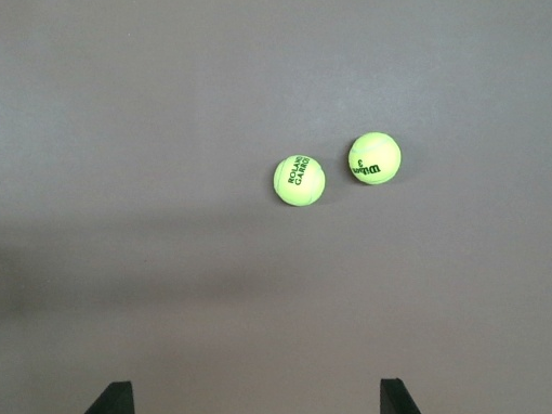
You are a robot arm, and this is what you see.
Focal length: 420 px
**What's the approach distance from the fingertips to the tennis ball at x=375, y=152? In cm, please.**
Approximately 38.3cm.

**How far is the tennis ball at x=375, y=152 displaced vertically from the end effector's aim, in the end effector frame? In cm, please.**
Up 12.1cm.

**Is the tennis ball at x=375, y=152 left or right of the gripper, and by how much? In cm, please.**
Right 12.9cm.

